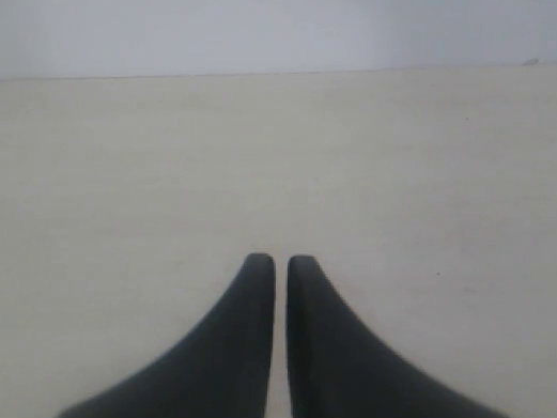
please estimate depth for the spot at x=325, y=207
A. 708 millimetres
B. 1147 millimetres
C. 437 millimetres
C
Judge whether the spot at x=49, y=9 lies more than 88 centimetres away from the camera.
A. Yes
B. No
B
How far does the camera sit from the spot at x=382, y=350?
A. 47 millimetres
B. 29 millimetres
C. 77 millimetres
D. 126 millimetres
C
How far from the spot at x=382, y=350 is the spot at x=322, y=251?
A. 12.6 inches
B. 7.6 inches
A
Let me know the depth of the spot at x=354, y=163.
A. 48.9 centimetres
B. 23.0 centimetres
A
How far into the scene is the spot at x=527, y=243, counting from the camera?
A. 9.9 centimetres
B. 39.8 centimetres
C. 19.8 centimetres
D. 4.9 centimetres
B
